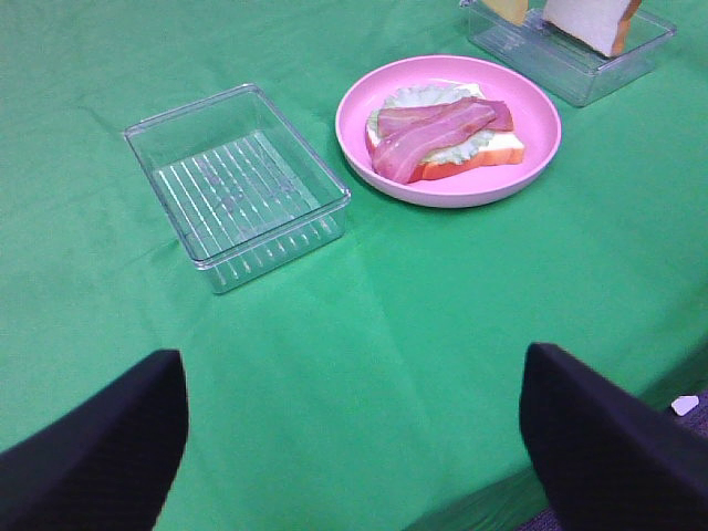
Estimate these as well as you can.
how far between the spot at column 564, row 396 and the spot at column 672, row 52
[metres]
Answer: Roughly 0.675 metres.
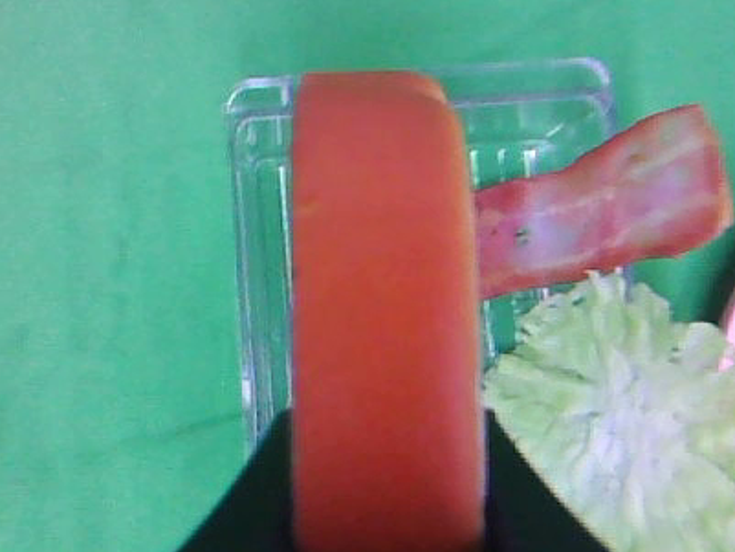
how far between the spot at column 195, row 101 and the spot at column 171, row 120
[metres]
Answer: Roughly 0.011 metres.
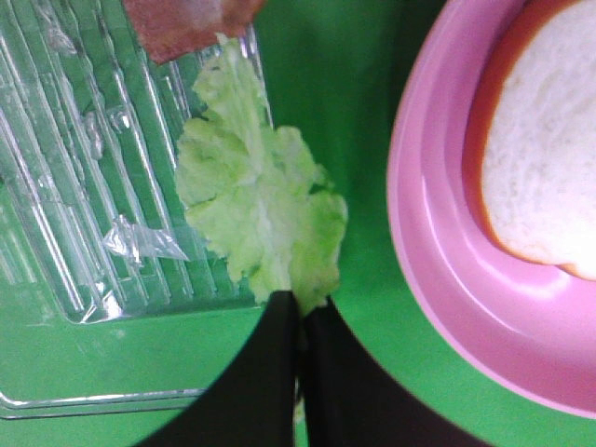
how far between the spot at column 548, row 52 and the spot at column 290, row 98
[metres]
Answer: Roughly 0.084 metres.
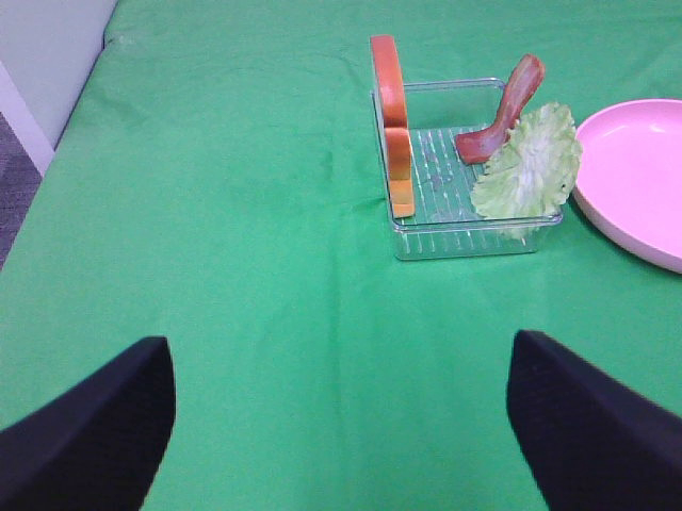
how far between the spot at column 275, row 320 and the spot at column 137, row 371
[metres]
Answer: Roughly 0.313 metres.
